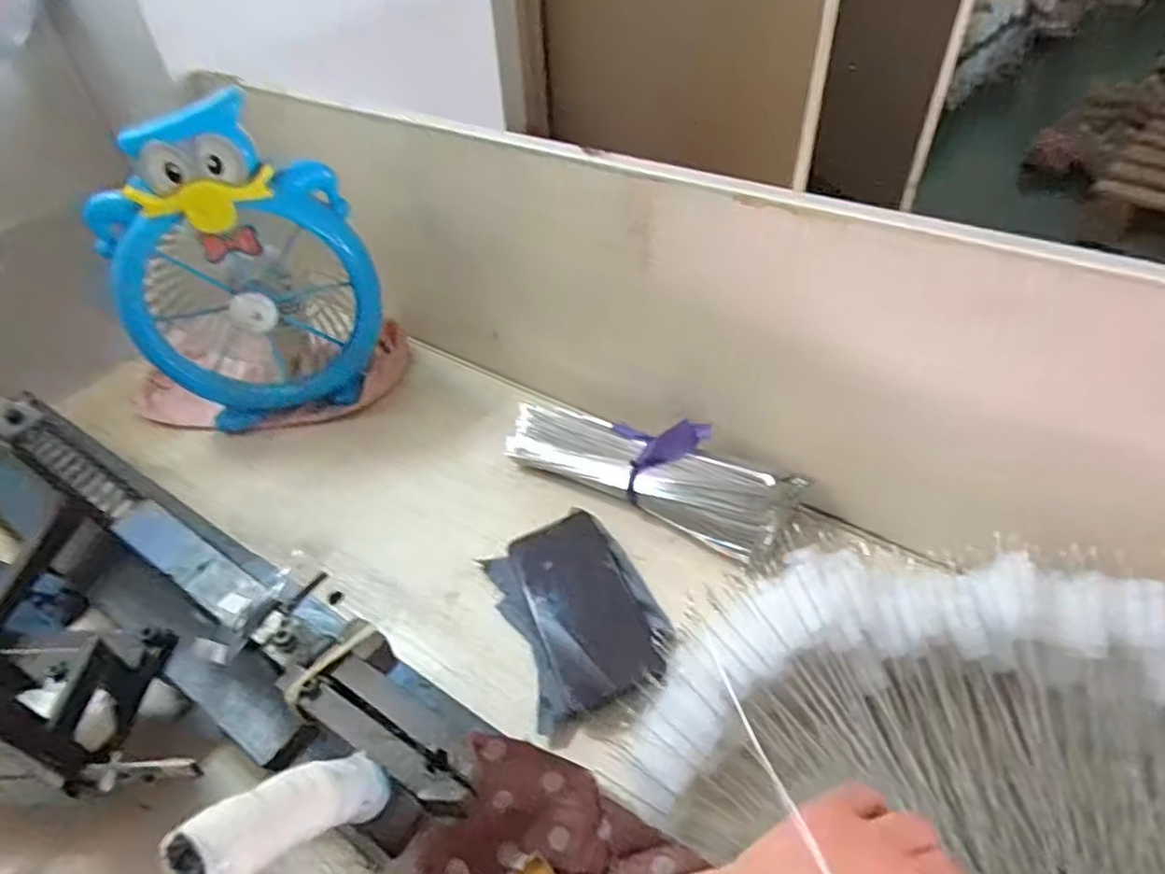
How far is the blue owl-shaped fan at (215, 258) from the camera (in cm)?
68.8
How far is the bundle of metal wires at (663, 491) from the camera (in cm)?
61.1
